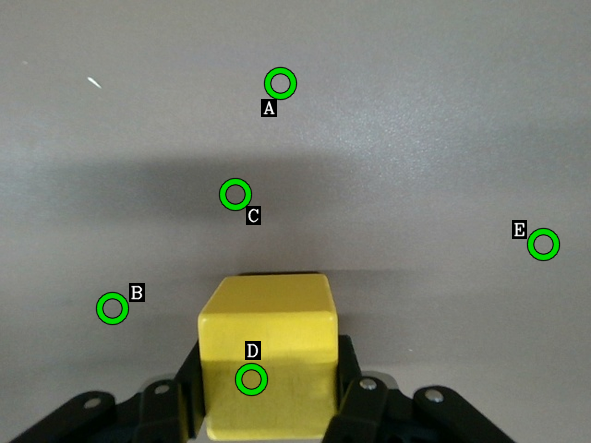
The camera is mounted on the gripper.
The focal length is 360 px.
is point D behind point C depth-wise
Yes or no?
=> no
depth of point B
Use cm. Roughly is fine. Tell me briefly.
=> The range from the camera to point B is 18 centimeters.
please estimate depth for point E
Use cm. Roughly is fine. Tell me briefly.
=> Seen from the camera, point E lies at a depth of 17 centimeters.
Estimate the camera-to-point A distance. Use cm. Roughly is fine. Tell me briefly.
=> Seen from the camera, point A lies at a depth of 16 centimeters.
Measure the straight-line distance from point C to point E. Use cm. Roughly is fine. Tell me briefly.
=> Measured in 3D, the distance from point C to point E is 15 centimeters.
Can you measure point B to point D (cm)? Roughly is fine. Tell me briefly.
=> The straight-line distance between point B and point D is 9 centimeters.
